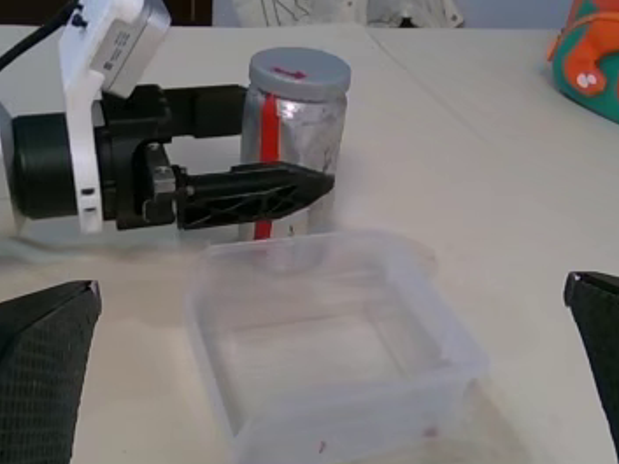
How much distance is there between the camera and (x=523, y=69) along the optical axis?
27.49 inches

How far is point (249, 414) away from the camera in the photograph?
0.936 feet

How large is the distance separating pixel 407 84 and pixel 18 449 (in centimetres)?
59.6

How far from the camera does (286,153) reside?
33.5 cm

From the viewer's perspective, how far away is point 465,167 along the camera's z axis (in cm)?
50.7

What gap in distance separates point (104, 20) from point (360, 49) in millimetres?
457

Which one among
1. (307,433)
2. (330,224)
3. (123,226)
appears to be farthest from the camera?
(330,224)

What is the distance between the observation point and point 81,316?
0.093m

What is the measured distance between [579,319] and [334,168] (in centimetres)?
26.2

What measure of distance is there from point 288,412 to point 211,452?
0.046 m

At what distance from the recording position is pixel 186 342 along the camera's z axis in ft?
1.040

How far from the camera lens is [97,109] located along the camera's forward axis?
0.966ft

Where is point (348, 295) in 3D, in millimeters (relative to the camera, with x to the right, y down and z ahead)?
(20, 32, 355)

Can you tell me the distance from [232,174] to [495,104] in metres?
0.373

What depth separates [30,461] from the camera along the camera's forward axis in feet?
0.242

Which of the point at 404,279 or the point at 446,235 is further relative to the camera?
the point at 446,235

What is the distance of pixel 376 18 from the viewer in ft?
4.149

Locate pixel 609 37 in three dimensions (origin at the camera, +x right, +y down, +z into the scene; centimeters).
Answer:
(25.7, -16.7, 59.7)

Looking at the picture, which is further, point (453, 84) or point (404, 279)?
point (453, 84)

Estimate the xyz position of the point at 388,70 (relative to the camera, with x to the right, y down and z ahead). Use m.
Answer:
(0.075, -0.153, 0.654)

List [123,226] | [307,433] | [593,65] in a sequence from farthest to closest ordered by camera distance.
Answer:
[593,65], [123,226], [307,433]

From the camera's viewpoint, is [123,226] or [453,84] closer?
[123,226]
